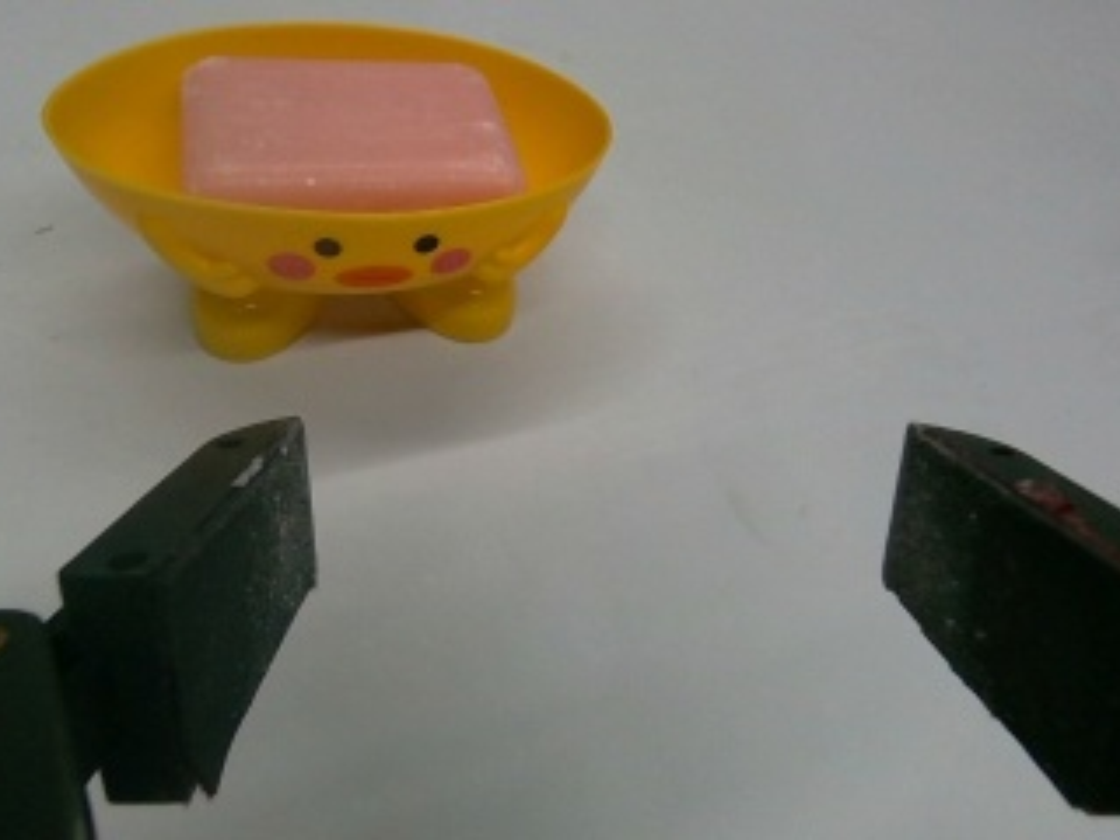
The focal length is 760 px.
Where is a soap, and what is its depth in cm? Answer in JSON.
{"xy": [341, 134], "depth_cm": 17.2}
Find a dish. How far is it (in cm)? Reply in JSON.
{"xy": [323, 239], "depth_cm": 15.8}
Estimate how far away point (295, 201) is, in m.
0.163
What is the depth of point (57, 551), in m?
0.162
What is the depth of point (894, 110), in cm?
34.3
